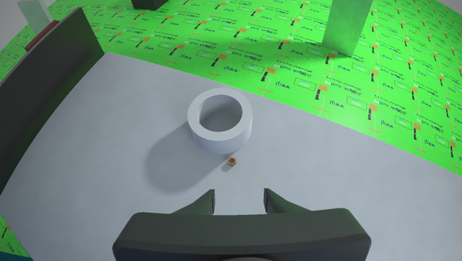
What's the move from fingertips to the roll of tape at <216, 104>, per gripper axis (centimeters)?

left: 4; up: 3; forward: 28

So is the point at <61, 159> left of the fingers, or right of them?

left

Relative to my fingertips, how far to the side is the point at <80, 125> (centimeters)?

left: 34

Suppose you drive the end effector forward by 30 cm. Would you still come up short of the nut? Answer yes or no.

No.

